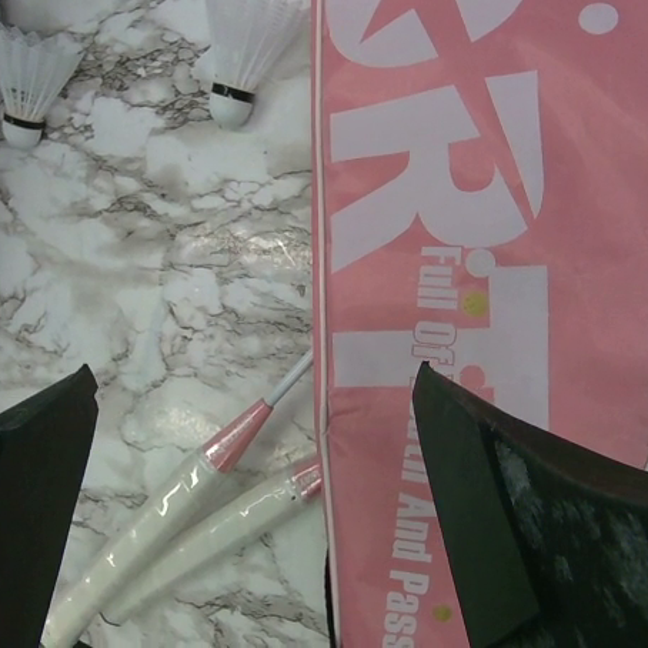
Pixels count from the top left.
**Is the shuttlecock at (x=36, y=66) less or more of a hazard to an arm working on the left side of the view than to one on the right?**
more

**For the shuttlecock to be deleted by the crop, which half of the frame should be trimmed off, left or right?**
left

